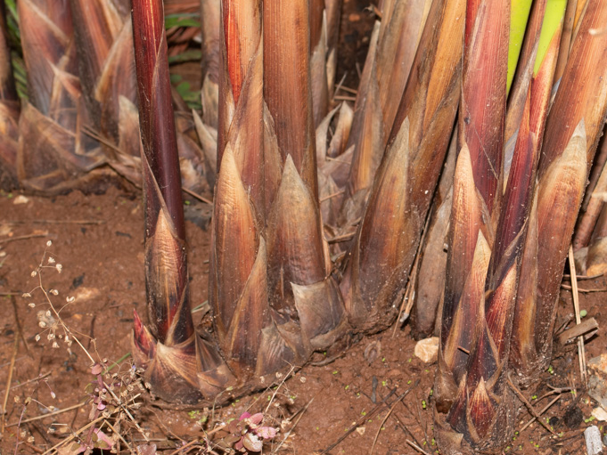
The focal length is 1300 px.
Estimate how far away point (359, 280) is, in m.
0.615
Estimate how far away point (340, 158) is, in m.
0.667
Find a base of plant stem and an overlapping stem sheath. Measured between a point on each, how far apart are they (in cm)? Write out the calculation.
Base of plant stem: at (182, 369), depth ≈ 59.1 cm
Overlapping stem sheath: at (414, 150), depth ≈ 57.2 cm
Difference across the image ≈ 14.4 cm
Depth difference = 59.1 - 57.2 = 1.9 cm
Straight-line distance = √(difference across the image² + depth difference²) = √(14.4² + 1.9²) = 14.5 cm
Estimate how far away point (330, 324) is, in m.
0.621
